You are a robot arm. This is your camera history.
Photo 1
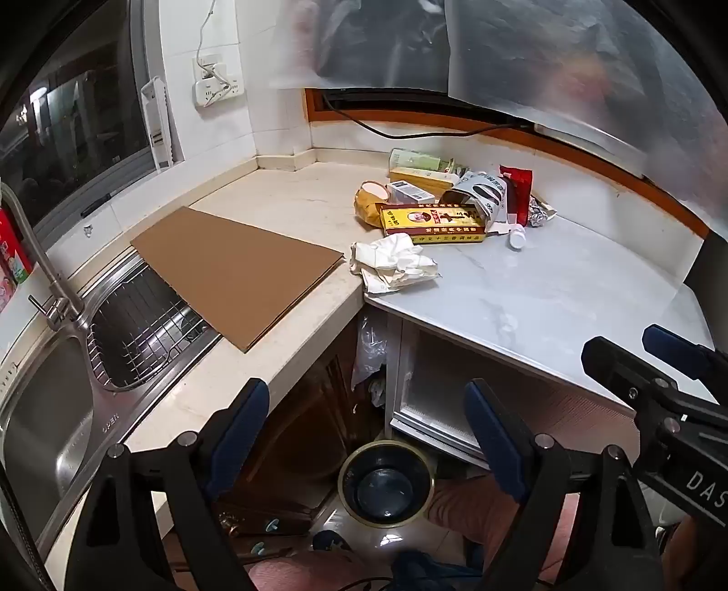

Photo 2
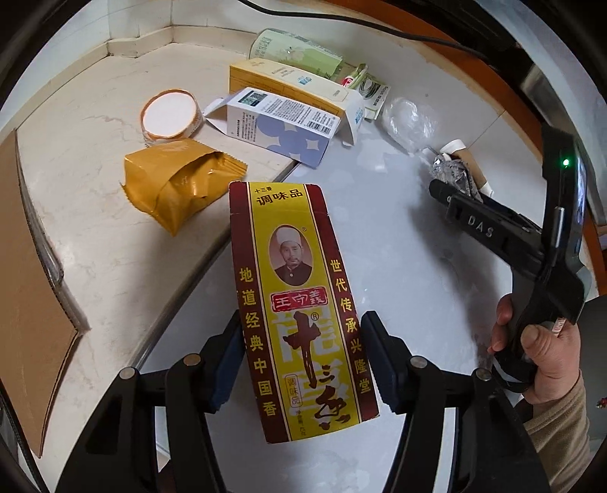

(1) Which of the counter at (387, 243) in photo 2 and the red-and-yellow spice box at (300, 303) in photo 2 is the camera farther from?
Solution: the counter
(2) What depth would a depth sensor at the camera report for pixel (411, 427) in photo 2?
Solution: about 4.7 cm
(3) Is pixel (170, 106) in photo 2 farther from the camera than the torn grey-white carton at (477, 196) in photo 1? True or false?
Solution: false
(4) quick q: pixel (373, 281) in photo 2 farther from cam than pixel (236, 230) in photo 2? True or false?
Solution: true
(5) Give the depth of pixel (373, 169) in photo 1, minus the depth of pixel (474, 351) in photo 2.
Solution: 44.3 cm
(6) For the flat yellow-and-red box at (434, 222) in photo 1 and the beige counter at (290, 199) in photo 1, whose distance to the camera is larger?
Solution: the beige counter
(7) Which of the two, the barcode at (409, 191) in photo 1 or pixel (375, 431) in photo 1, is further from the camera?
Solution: pixel (375, 431) in photo 1
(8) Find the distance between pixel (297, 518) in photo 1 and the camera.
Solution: about 51.2 cm
